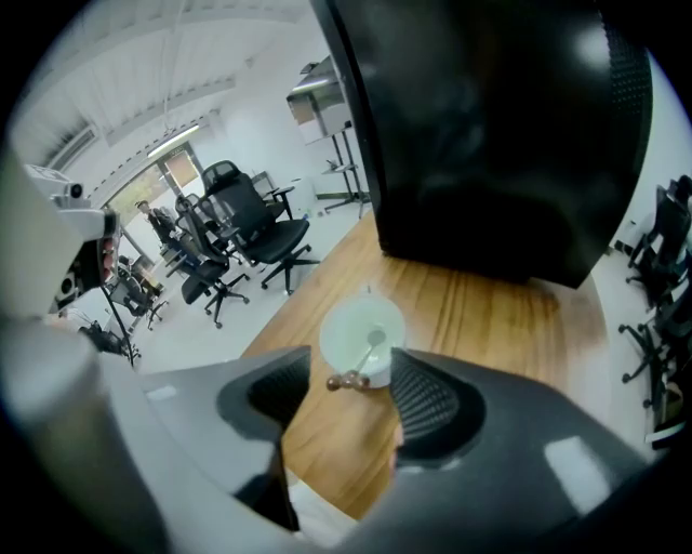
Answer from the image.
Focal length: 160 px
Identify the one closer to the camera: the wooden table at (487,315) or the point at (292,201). wooden table at (487,315)
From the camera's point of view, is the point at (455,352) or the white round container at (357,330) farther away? point at (455,352)
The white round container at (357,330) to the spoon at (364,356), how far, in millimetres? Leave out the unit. 25
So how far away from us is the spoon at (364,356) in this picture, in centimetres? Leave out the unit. 12.5
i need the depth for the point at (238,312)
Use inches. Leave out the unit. 57.4
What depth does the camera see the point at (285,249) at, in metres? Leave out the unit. 1.123
